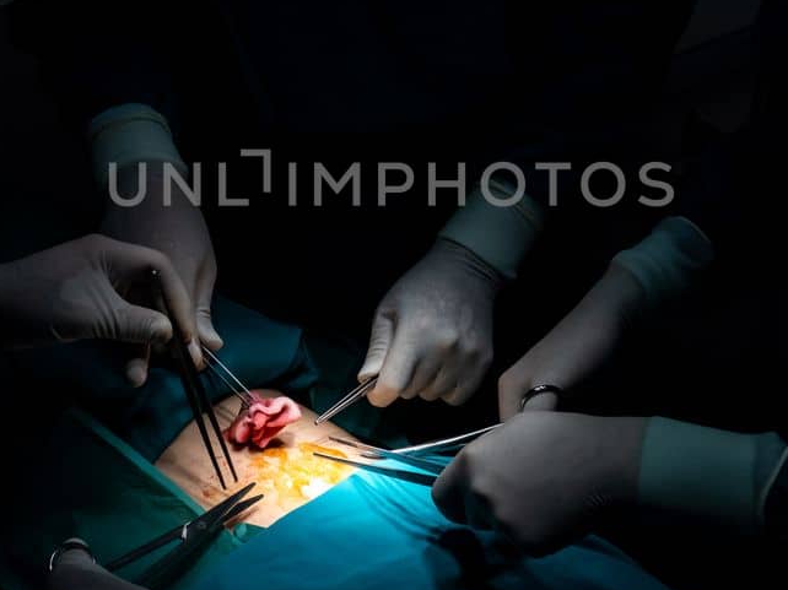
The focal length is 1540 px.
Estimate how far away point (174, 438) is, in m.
1.07
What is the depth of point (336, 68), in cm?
116.8
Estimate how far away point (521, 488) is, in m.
0.92
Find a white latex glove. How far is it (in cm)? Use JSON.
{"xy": [79, 296], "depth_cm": 105.0}
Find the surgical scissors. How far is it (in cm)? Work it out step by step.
Position in the image: (179, 537)
Endpoints: (48, 568), (262, 499)
Apparent size = sqrt((262 - 48)^2 + (568 - 499)^2) = 225 px
Actual size ≈ 14.2 cm
Depth = focal length * actual size / apparent size = 1540 * 14.2 / 225 = 97.2 cm
